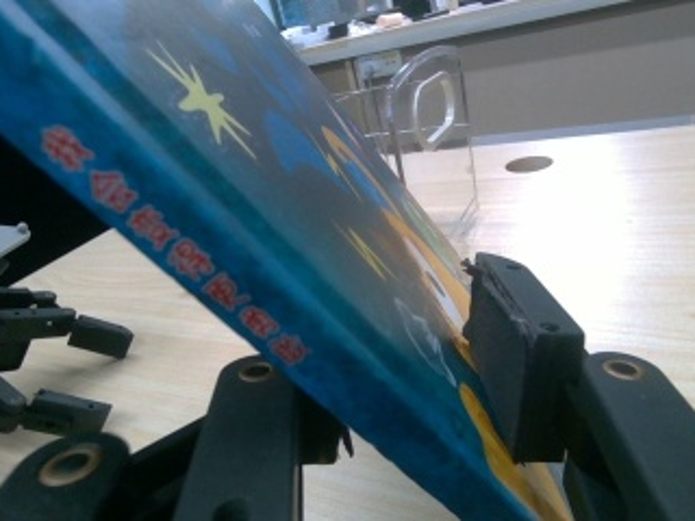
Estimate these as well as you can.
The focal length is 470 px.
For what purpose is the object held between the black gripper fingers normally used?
It is a book, which is normally used for reading.

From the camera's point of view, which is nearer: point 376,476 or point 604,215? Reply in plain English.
Point 376,476 sits closer.

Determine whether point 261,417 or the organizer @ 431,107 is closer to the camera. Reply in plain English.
Point 261,417, I think.

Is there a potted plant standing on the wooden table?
No, there is no potted plant on the table.

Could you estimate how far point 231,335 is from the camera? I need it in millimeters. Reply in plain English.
It's 356mm away.

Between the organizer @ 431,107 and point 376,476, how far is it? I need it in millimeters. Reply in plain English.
Just about 226mm.

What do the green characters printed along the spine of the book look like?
The characters along the spine are red rather than green.

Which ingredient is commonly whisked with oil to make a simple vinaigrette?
Vinegar

